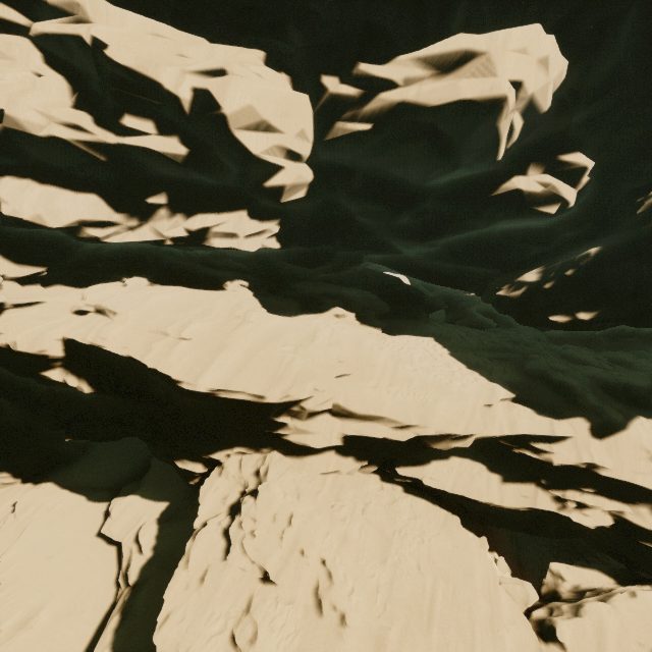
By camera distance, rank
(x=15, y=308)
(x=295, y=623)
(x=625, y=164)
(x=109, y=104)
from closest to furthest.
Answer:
(x=295, y=623) → (x=109, y=104) → (x=15, y=308) → (x=625, y=164)

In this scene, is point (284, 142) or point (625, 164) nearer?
point (284, 142)

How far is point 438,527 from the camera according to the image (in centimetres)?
1079

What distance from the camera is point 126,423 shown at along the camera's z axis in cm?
1312

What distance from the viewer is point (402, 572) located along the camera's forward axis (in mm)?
8844

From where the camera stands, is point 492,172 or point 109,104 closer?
point 109,104

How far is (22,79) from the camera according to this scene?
29.5 ft

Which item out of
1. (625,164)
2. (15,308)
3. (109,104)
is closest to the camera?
(109,104)

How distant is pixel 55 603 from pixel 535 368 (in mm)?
20430

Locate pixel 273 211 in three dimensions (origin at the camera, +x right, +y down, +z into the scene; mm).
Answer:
(-2048, -4474, 12727)

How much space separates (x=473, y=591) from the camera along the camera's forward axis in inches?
367

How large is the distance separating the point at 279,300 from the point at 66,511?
46.0 feet

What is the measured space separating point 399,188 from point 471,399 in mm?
8632

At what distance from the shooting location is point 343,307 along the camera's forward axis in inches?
634

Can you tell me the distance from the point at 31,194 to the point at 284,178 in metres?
7.67

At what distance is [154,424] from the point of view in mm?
13172

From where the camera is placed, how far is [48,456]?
17234 mm

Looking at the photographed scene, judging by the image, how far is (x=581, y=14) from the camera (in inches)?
388

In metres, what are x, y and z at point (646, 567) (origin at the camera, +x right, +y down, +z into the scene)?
(11.01, 8.31, 11.20)

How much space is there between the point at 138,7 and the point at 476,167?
1238 cm

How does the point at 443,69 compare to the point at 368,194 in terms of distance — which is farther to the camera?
the point at 368,194

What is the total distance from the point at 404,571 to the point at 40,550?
14.9 metres

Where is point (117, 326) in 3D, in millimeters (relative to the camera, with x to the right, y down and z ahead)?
(-6650, 16, 10406)
